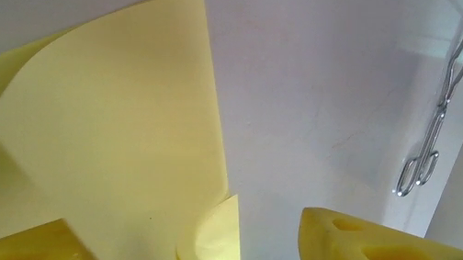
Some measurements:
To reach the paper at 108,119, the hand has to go left.
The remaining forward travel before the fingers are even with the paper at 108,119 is 3 cm.
